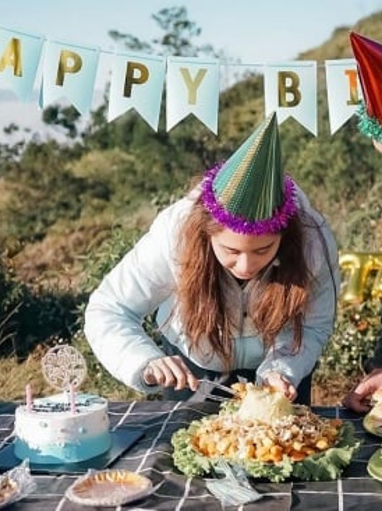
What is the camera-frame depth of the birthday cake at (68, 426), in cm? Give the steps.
Edges: (13, 428), (110, 428)
Real size across the view ≈ 22.5 cm
Size in pixels = 110 - 13 = 97 px
Focal length ≈ 990 px
Distance = focal length * real size / size in pixels = 990 * 22.5 / 97 = 229.6 cm
